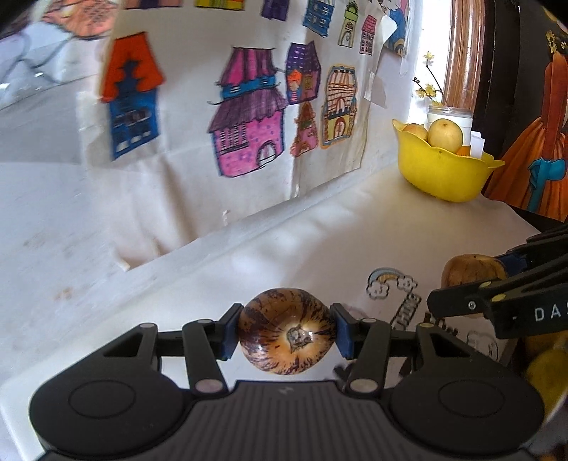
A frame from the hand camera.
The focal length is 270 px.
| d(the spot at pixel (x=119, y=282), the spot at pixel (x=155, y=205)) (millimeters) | 73 |
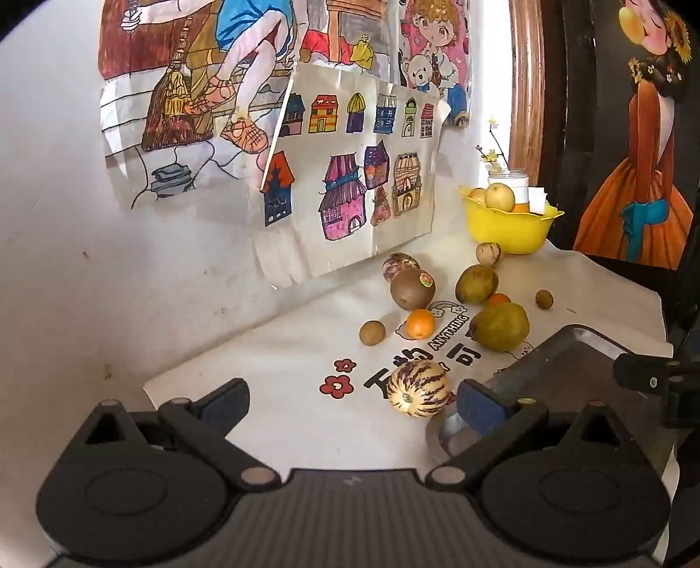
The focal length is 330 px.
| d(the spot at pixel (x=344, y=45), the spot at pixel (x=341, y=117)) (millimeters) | 101 |
